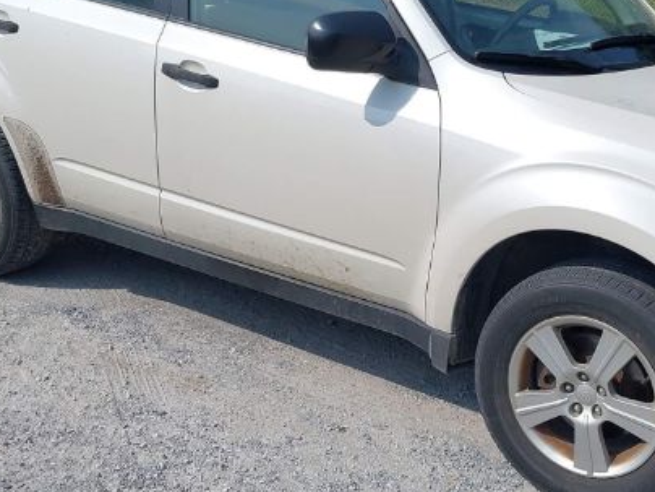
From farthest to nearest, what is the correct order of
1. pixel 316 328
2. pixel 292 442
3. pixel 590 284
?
1. pixel 316 328
2. pixel 292 442
3. pixel 590 284

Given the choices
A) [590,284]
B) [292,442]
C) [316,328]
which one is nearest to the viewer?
[590,284]

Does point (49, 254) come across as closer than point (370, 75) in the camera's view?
No

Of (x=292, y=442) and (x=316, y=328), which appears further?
(x=316, y=328)

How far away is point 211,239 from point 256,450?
89 cm

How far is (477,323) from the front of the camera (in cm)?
418

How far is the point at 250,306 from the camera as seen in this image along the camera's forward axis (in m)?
5.60

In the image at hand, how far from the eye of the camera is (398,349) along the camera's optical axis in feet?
16.9

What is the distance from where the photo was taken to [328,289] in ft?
14.7

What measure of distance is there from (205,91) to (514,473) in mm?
1782

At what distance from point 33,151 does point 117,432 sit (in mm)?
1450

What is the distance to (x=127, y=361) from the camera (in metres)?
5.03

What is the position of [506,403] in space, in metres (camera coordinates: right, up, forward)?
(0.59, -0.52, 3.96)

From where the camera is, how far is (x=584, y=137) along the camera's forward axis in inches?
146

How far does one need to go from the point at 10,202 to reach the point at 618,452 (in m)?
2.96

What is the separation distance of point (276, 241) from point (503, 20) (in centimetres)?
116

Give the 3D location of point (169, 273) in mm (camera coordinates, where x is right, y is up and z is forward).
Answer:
(-756, -131, 5989)

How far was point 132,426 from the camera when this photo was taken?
14.7 ft

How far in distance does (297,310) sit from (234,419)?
1.09m

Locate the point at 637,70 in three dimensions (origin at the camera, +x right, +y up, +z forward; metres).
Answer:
(1.11, 0.63, 4.25)

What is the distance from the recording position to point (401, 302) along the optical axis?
13.9 ft

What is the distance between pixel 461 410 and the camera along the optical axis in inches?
183

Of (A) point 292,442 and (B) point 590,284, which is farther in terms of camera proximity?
(A) point 292,442
